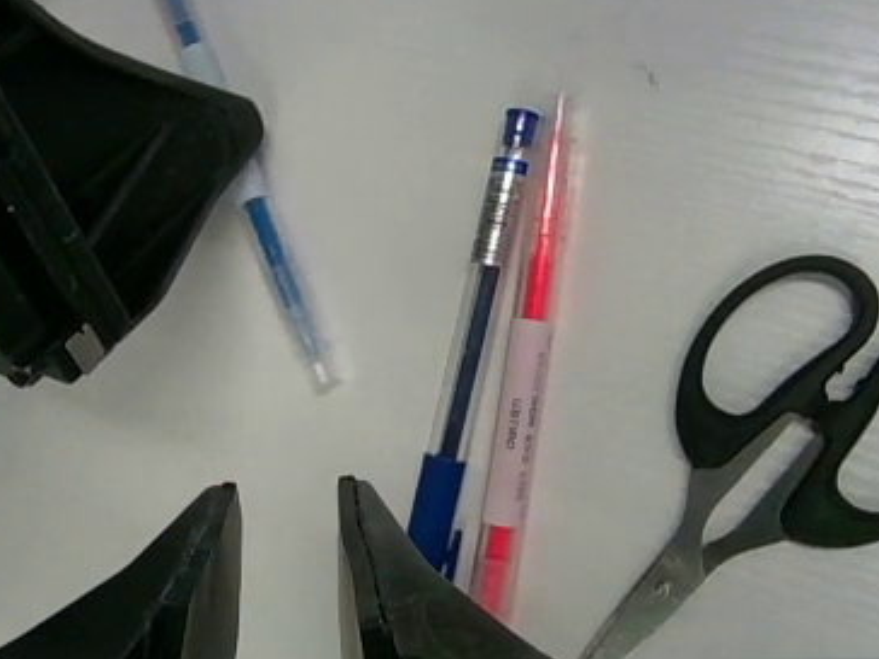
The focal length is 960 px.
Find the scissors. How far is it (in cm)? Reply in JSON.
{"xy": [802, 510], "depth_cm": 19.6}
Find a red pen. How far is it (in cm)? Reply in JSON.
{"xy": [513, 462], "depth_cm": 22.2}
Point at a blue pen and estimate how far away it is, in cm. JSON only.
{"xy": [196, 59], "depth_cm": 26.5}
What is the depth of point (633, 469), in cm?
21.5
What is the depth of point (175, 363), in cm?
27.0
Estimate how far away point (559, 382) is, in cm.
22.2
